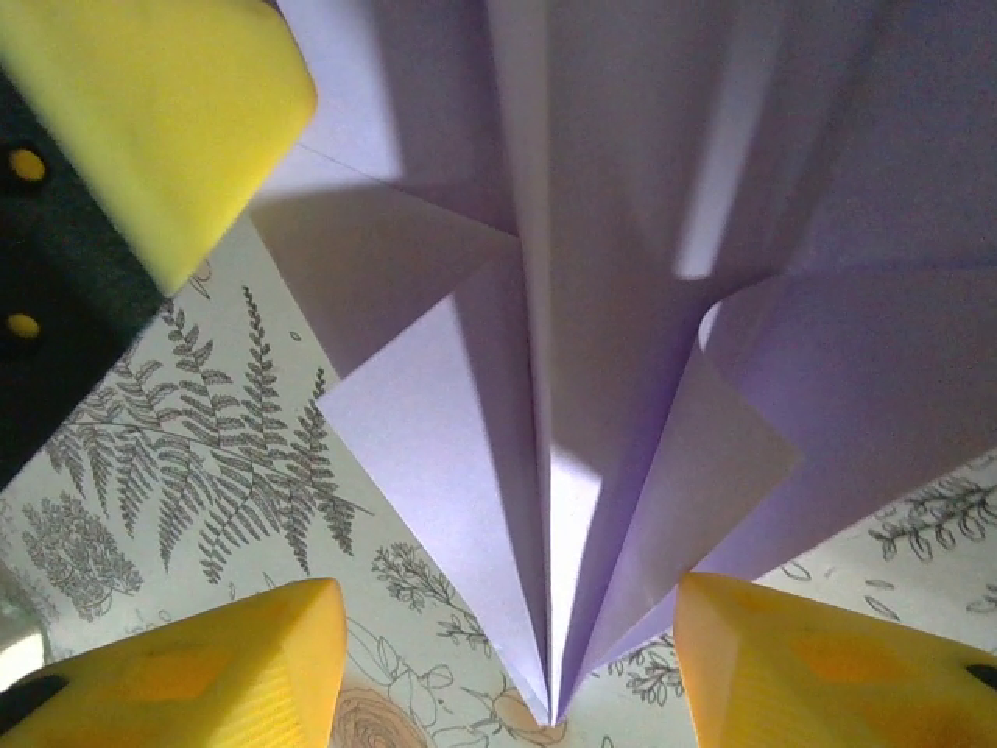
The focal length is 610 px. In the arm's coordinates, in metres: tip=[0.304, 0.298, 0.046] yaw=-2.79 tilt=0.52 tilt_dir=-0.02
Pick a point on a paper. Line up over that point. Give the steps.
Paper: pixel (704, 148)
Where the gripper would land: (562, 541)
Offset right in the picture ~ 0.019 m
Offset up in the picture ~ 0.067 m
Picture right, in the arm's axes = (cos(yaw), sin(yaw)) = (cos(-2.79), sin(-2.79)) = (-0.939, -0.344)
Picture up, in the arm's axes = (-sin(yaw), cos(yaw)) = (0.344, -0.939)
Move = offset right * picture right + offset up * picture up = 0.019 * (-0.939, -0.344) + 0.067 * (0.344, -0.939) = (0.005, -0.069) m
Target = tip + move = (0.304, 0.298) + (0.005, -0.069) = (0.309, 0.229) m
Length of the move = sqrt(0.005**2 + (-0.069)**2) = 0.069 m
Lined up to begin with (within 0.02 m)? 0.069 >= 0.02, so no
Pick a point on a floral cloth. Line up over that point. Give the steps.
Floral cloth: pixel (198, 486)
Where the gripper would land: (562, 541)
Offset right in the picture ~ -0.119 m
Offset up in the picture ~ -0.018 m (as if seen from straight overhead; perspective puts the point's pixel above the landing spot)
Picture right, in the arm's axes = (cos(yaw), sin(yaw)) = (cos(-2.79), sin(-2.79)) = (-0.939, -0.344)
Picture up, in the arm's axes = (-sin(yaw), cos(yaw)) = (0.344, -0.939)
Move = offset right * picture right + offset up * picture up = -0.119 * (-0.939, -0.344) + (-0.018) * (0.344, -0.939) = (0.106, 0.058) m
Target = tip + move = (0.304, 0.298) + (0.106, 0.058) = (0.410, 0.356) m
Length of the move = sqrt(0.106**2 + 0.058**2) = 0.121 m
Lined up to begin with (within 0.02 m)? 0.121 >= 0.02, so no
